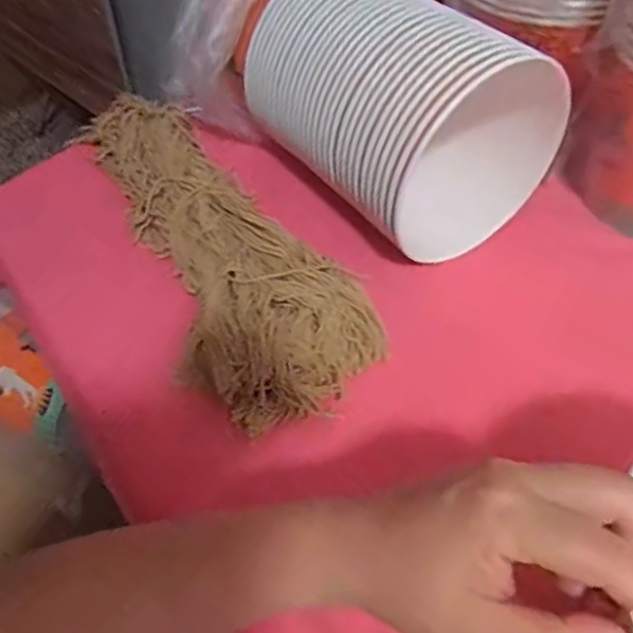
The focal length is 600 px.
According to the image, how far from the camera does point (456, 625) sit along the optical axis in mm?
221

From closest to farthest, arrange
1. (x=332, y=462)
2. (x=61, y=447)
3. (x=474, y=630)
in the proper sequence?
(x=474, y=630), (x=332, y=462), (x=61, y=447)

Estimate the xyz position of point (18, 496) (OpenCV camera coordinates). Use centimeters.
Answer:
(-38.1, 23.1, 74.3)

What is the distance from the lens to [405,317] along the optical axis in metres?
0.480

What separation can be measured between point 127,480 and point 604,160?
19.34 inches

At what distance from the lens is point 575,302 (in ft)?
1.669

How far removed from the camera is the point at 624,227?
54.3cm

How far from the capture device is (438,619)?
8.77 inches

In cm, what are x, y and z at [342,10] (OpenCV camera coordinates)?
(2.2, -26.7, 53.0)

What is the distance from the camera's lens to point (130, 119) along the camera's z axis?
577 mm

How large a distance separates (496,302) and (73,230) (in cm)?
50.5

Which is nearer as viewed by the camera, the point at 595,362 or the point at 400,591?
the point at 400,591

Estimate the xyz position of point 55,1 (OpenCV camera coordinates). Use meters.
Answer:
(-0.337, -0.406, 0.758)

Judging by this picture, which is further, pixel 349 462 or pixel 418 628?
pixel 349 462

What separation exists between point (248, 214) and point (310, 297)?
10.2 cm

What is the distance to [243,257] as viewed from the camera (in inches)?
17.69

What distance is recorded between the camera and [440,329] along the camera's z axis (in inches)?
19.01

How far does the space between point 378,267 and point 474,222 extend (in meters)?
0.092

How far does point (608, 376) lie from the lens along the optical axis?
1.536ft

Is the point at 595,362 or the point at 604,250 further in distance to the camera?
the point at 604,250

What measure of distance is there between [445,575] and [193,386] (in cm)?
24.8

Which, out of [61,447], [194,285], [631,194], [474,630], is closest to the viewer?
[474,630]

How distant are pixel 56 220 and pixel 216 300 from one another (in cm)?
36.6
